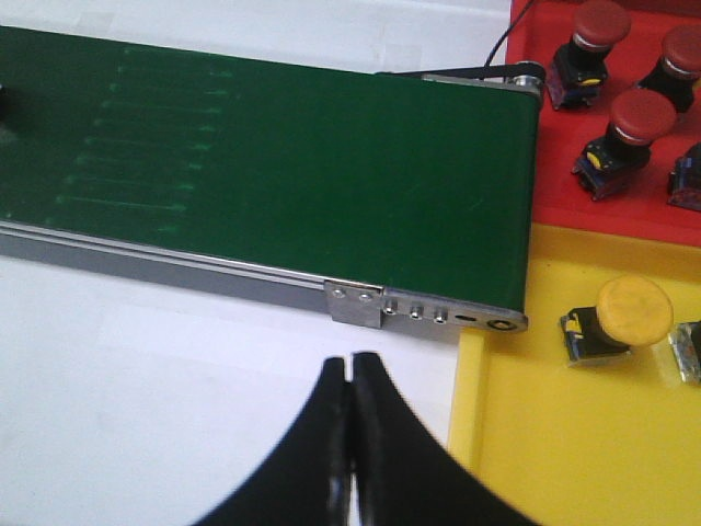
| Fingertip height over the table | 236 millimetres |
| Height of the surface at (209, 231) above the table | 72 millimetres |
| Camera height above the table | 355 millimetres |
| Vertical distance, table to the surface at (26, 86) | 72 millimetres |
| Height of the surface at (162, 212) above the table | 72 millimetres |
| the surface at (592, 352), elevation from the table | 38 millimetres |
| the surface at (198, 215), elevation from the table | 72 millimetres |
